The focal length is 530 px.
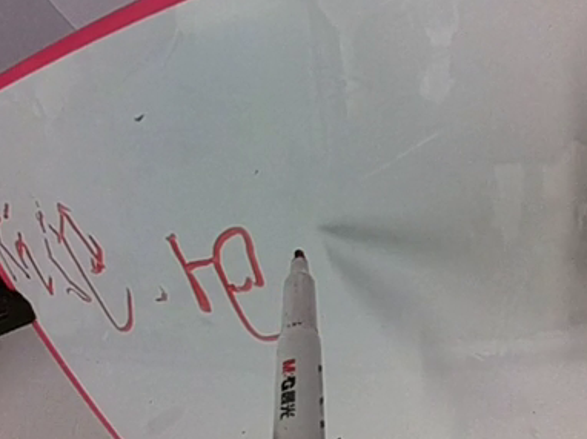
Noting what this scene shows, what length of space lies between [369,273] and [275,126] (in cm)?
5.3

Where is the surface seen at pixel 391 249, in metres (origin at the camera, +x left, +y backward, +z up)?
(-0.029, -0.153, -0.009)

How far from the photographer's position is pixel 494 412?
17.3 centimetres

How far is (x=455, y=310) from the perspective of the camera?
156mm

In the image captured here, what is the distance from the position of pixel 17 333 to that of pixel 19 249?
380 mm

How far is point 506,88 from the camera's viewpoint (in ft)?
0.374

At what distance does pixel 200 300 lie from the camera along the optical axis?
203 millimetres

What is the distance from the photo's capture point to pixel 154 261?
202mm

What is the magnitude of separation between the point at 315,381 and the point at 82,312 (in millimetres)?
183

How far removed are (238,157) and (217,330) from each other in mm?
83

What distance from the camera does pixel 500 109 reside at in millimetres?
117

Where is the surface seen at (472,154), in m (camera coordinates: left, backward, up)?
(-0.045, -0.127, 0.016)

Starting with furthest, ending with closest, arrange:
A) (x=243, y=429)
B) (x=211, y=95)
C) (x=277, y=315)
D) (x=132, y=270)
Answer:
1. (x=243, y=429)
2. (x=132, y=270)
3. (x=277, y=315)
4. (x=211, y=95)

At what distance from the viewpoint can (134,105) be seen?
0.162 metres

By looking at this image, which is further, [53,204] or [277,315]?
[53,204]

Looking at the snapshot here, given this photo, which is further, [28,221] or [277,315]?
[28,221]

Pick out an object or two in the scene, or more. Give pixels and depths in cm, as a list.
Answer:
- white marker [298, 366]: 10.9 cm

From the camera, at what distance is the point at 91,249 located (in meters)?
0.216
